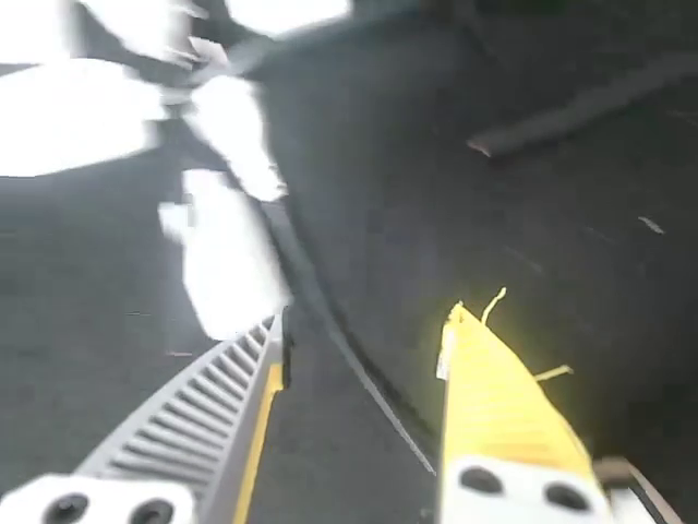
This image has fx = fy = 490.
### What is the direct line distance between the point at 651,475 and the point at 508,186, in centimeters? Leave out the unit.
13.5

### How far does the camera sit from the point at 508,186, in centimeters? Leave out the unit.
17.5

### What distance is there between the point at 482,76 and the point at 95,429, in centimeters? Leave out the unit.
22.0

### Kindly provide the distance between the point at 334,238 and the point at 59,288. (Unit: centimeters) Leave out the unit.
12.0

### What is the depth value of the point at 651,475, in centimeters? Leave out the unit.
20.2

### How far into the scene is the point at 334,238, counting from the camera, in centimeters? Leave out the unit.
18.8

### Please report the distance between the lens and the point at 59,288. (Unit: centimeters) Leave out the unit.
21.0

